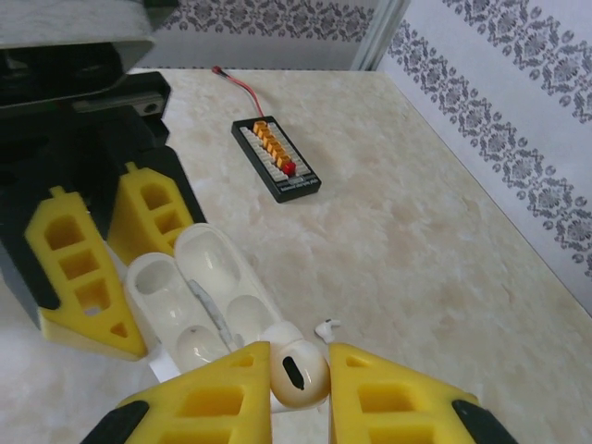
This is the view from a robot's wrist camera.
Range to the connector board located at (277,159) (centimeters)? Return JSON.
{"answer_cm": 49.4}

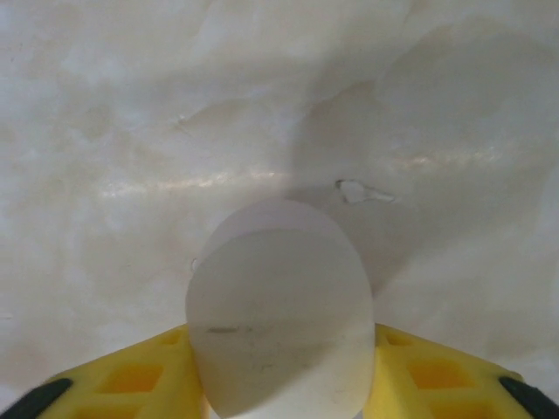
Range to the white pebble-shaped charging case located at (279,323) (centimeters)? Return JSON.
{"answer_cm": 7.6}

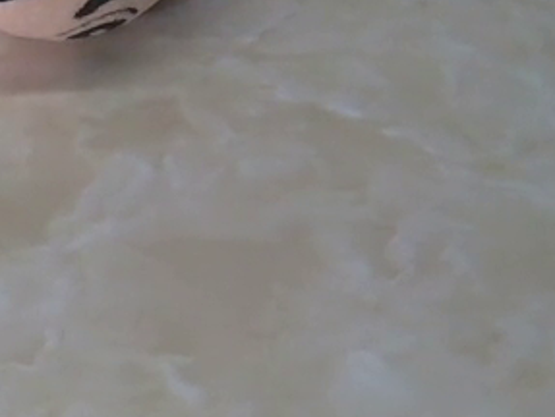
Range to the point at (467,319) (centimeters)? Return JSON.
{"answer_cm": 21.4}

